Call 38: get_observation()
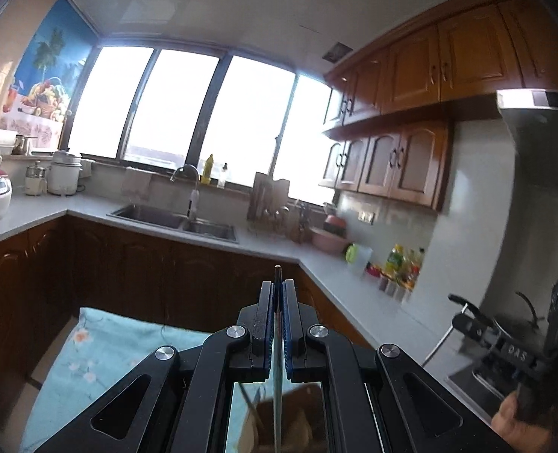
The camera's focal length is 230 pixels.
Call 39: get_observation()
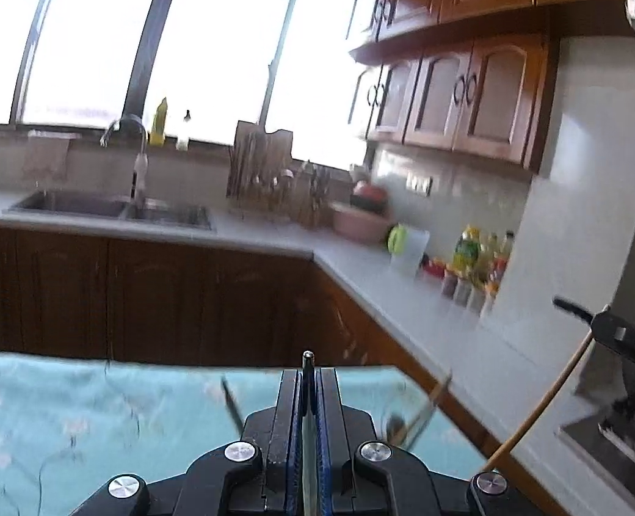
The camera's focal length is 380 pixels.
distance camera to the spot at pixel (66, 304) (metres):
1.1
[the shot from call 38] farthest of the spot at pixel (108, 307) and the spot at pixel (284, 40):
spot at pixel (284, 40)
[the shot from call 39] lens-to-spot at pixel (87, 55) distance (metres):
1.4
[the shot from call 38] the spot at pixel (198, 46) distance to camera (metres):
1.5
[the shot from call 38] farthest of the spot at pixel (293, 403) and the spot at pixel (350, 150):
spot at pixel (350, 150)
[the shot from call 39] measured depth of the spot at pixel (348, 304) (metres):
1.1
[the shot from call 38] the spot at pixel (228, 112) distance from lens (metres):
1.8
